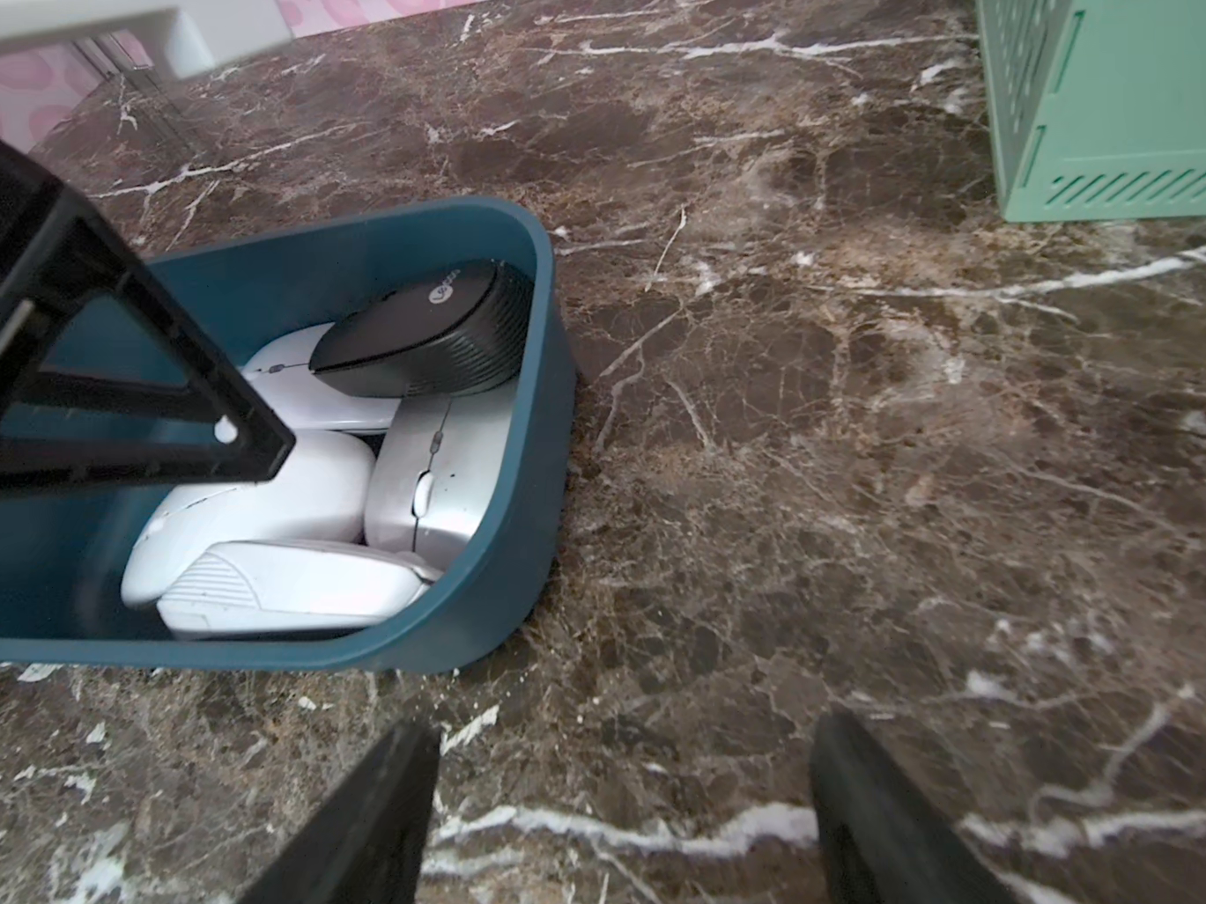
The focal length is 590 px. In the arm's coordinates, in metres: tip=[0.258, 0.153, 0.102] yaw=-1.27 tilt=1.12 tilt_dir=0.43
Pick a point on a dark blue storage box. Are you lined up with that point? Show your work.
Dark blue storage box: pixel (0, 580)
Where the gripper would land if it went straight down: (702, 811)
Error right in the image ≈ -0.264 m
Error up in the image ≈ 0.071 m
Image right, in the arm's axes = (cos(yaw), sin(yaw)) = (cos(-1.27), sin(-1.27)) = (0.296, -0.955)
Image up, in the arm's axes = (-sin(yaw), cos(yaw)) = (0.955, 0.296)
Move = error right × image right + error up × image up = -0.264 × (0.296, -0.955) + 0.071 × (0.955, 0.296) = (-0.010, 0.273) m
Target = tip + move = (0.258, 0.153) + (-0.010, 0.273) = (0.248, 0.426) m
Length of the move = √((-0.010)² + 0.273²) = 0.273 m
Lined up (within 0.02 m)? 0.273 ≥ 0.02, so no
